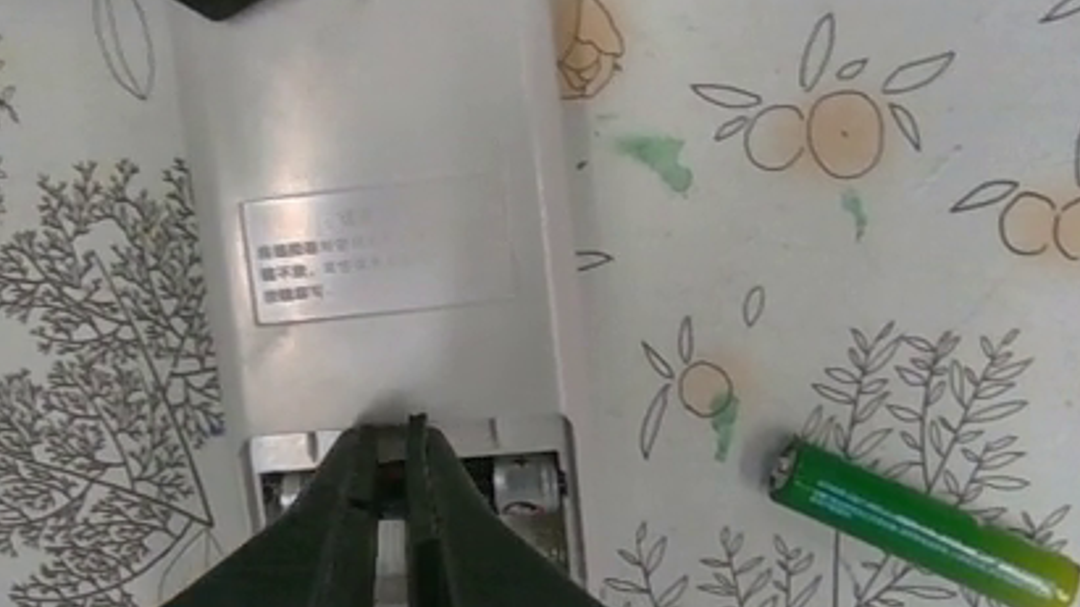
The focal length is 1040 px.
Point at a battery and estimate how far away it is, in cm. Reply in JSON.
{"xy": [823, 487], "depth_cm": 14.8}
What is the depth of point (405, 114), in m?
0.143
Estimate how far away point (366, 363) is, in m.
0.148
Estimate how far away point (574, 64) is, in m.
0.156
